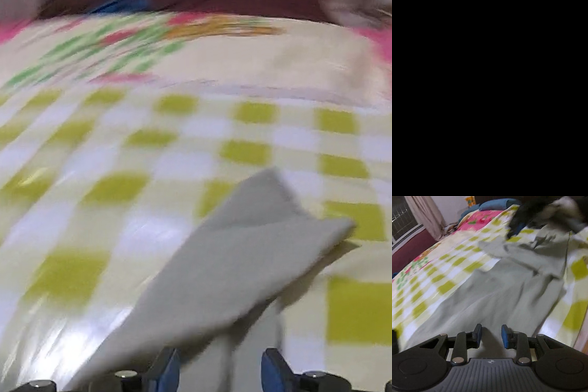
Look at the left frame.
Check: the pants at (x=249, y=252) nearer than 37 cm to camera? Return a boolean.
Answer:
true
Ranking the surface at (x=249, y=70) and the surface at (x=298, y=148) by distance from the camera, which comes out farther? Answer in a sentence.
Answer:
The surface at (x=249, y=70) is the farther one.
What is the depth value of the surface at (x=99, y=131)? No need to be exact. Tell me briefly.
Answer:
Around 47 cm.
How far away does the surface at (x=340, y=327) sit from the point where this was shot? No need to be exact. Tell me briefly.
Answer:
Somewhere near 23 cm.
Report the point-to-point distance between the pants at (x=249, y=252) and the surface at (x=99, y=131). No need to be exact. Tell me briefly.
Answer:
Approximately 27 cm.
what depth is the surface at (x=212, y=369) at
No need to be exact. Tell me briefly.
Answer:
Approximately 20 cm.
